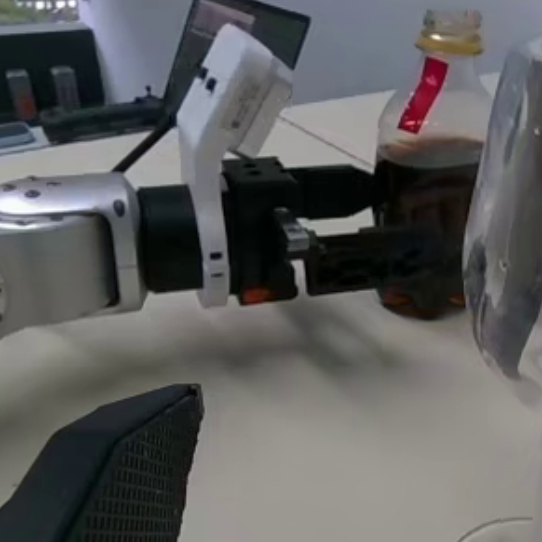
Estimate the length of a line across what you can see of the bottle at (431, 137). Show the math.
Actual span ≈ 15.3 cm
Opposite edges: (406, 316), (449, 11)
Span in the image = √((449 − 406)² + (316 − 11)²) = 308 px
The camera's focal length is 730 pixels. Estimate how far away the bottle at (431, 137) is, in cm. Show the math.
Distance from the camera = focal length × actual span ÷ span in the image = 730 × 15.3 ÷ 308 = 36.3 cm
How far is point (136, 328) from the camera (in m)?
0.389
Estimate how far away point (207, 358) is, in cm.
36.4
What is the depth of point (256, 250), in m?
0.333
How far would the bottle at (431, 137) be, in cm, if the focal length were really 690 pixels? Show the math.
Distance from the camera = focal length × actual span ÷ span in the image = 690 × 15.3 ÷ 308 = 34.3 cm
